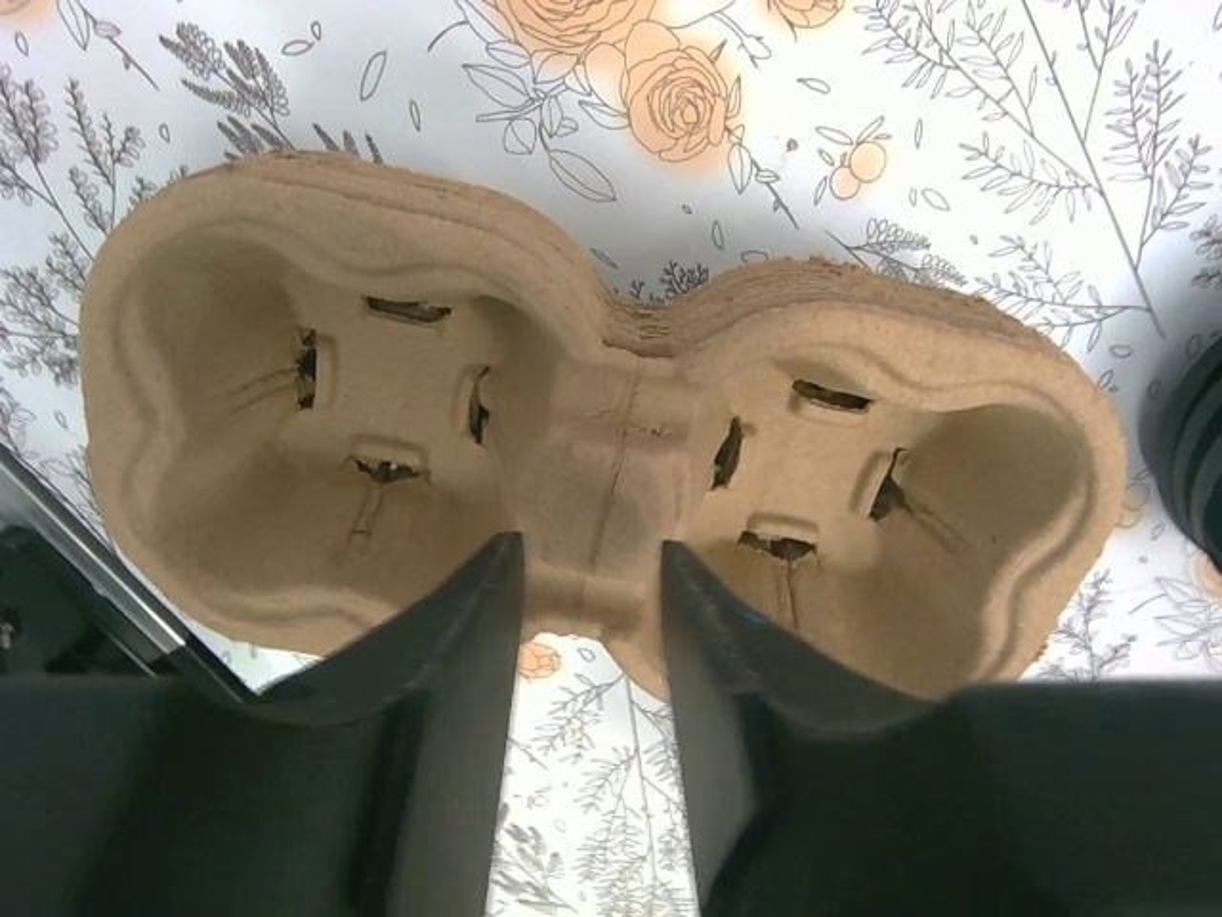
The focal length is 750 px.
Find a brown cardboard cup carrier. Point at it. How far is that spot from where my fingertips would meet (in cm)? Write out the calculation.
Where the fingertips would meet: pixel (589, 556), depth ≈ 14.9 cm
Brown cardboard cup carrier: pixel (358, 371), depth ≈ 18.6 cm
Forward = object depth − fingertip depth = 18.6 − 14.9 = 3.7 cm
Right of the fingertips ≈ -5.8 cm
Down from the fingertips ≈ -4.1 cm
Total distance = √(forward² + right² + down²) = √(3.7² + (-5.8)² + (-4.1)²) = 8.0 cm
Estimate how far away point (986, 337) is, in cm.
13.8
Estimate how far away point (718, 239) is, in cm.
20.7
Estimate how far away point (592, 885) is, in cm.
32.8
